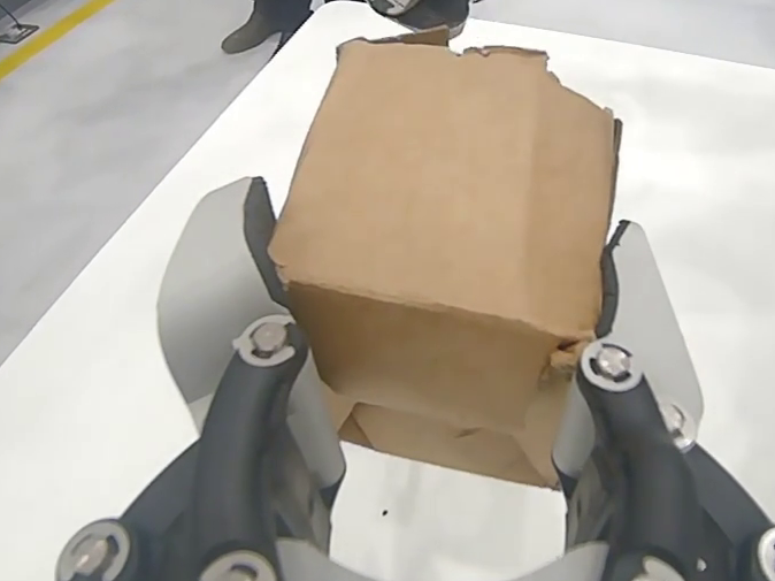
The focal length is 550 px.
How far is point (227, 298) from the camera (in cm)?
9.3
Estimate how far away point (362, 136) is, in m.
0.12
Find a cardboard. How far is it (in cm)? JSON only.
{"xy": [444, 222], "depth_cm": 11.2}
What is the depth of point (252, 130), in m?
0.52
